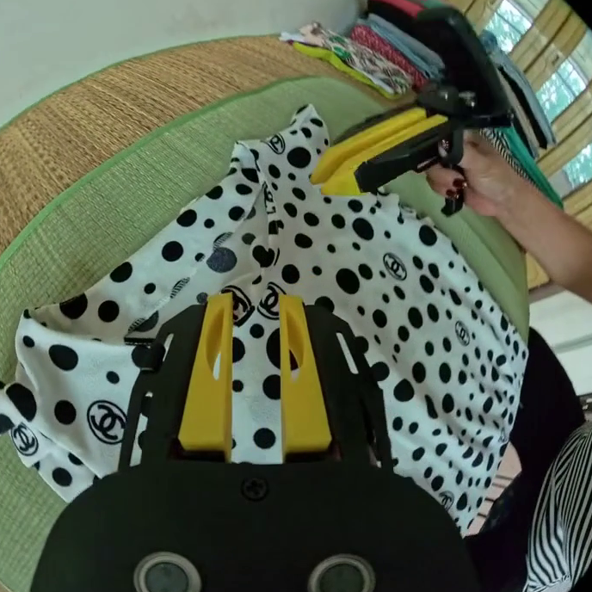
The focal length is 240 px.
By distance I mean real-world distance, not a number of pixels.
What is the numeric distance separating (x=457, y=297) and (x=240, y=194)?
0.358 m

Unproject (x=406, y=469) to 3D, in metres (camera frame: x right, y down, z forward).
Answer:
(0.145, 0.209, 0.238)

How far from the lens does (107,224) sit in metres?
0.200

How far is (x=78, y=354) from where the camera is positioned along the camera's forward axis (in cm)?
14.8

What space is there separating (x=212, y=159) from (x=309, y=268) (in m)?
0.188

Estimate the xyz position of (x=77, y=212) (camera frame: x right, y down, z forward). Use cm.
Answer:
(-23.6, -9.7, 18.7)

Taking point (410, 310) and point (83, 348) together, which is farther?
point (410, 310)

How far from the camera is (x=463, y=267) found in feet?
1.175

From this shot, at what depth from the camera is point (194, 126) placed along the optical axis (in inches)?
10.91

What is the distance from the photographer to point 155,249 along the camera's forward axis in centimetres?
20.5

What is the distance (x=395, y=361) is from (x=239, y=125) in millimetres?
389

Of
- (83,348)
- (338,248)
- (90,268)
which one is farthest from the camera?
(338,248)

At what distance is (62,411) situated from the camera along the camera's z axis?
12.8 centimetres

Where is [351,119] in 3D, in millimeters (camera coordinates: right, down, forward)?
(124, -354, 412)

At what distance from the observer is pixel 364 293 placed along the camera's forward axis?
0.933 ft

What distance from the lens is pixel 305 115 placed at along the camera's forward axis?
0.299 m

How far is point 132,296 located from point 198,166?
18.0 centimetres

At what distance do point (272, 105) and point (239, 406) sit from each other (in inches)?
18.13

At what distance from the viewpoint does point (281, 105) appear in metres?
0.358

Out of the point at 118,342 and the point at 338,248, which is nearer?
the point at 118,342

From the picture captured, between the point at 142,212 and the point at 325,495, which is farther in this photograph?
the point at 142,212

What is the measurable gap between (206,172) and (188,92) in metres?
0.209

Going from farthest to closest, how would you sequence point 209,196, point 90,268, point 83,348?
point 209,196 → point 90,268 → point 83,348
